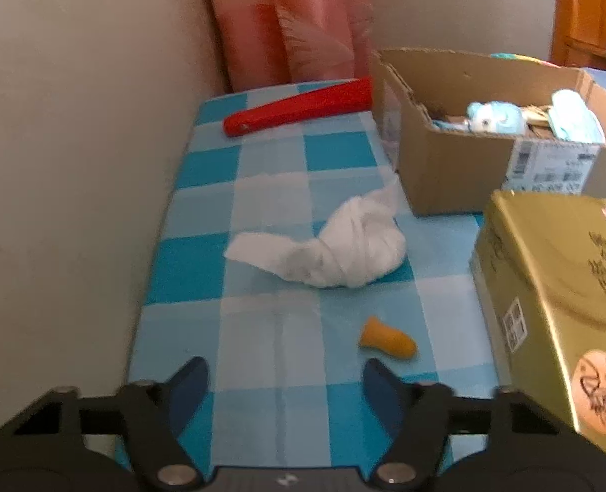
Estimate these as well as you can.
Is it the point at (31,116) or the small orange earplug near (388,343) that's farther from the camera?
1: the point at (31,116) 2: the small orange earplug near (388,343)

2

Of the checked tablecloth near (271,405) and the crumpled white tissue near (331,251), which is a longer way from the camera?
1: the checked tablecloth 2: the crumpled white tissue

2

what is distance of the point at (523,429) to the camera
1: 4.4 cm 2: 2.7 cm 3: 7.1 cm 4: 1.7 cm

3

